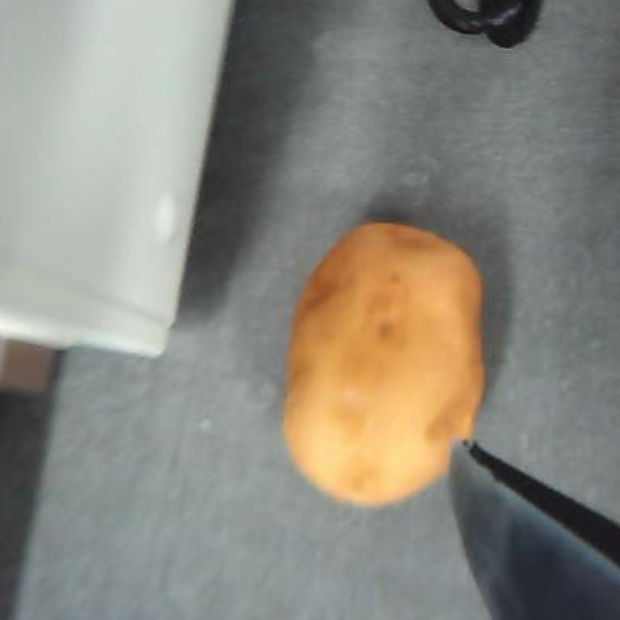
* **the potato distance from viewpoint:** 22.6 cm
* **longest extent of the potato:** 9.1 cm
